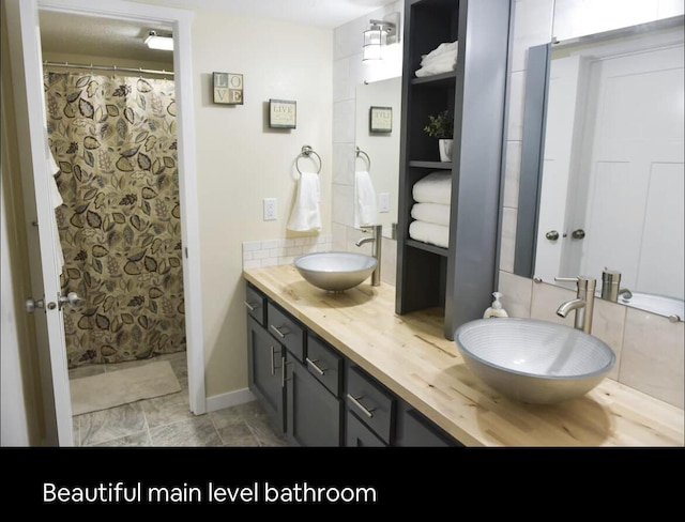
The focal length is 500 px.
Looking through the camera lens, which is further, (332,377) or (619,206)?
(332,377)

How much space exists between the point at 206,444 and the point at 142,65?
9.25 feet

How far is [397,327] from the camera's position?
1.87 metres

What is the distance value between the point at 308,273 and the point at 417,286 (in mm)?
481

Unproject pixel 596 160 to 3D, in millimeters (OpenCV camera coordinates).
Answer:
(724, -285, 1419)

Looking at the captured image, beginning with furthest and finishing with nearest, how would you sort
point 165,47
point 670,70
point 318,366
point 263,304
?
point 165,47 → point 263,304 → point 318,366 → point 670,70

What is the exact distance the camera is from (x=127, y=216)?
3.40 metres

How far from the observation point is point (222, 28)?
97.1 inches

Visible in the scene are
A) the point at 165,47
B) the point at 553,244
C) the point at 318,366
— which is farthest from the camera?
the point at 165,47

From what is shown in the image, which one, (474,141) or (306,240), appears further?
(306,240)

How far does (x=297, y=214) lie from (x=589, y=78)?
1659 millimetres

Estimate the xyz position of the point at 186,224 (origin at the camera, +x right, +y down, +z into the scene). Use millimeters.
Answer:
(-800, -190, 2559)

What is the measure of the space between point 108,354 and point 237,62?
2235 millimetres

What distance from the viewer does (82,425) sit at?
2.71 m

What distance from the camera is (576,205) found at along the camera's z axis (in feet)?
4.91

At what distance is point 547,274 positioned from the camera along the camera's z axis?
161 centimetres

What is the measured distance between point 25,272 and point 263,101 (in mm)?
1401

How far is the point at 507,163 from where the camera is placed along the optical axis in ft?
5.59

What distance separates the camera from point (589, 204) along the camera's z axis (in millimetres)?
1456

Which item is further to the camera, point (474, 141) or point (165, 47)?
point (165, 47)

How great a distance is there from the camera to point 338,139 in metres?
2.77

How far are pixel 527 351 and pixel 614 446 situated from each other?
1.29 ft

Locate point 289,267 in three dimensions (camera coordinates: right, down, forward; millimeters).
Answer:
(-295, 39, 2770)
